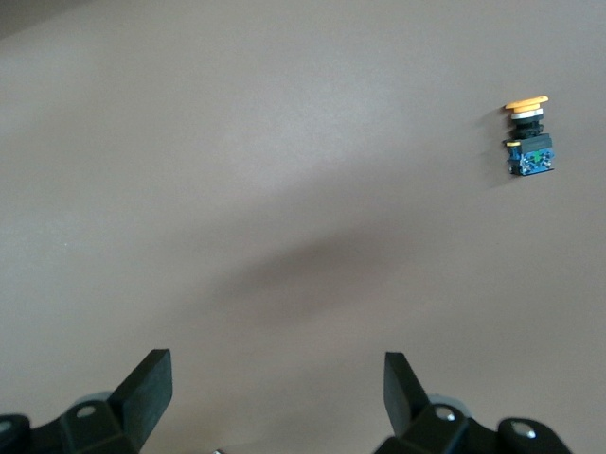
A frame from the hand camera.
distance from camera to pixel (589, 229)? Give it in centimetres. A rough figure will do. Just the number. 43
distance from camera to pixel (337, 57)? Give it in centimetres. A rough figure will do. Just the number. 40
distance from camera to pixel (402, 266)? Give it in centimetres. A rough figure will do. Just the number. 44
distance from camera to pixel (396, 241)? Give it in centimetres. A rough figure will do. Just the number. 43
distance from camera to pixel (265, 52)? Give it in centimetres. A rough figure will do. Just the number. 40
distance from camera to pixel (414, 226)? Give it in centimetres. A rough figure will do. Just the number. 43
